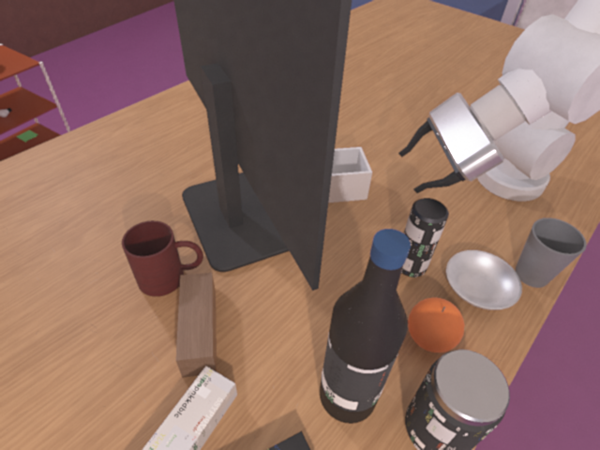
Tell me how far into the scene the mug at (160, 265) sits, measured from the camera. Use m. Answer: Roughly 0.610 meters.
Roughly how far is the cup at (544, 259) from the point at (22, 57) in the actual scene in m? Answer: Roughly 1.634 meters.
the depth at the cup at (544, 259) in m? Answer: Around 0.641 meters.
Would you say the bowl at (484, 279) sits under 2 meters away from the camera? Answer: Yes
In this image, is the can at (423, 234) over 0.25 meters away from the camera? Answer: Yes
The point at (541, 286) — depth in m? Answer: It's roughly 0.691 meters from the lens.
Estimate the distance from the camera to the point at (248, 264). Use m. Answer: It's about 0.702 meters away.
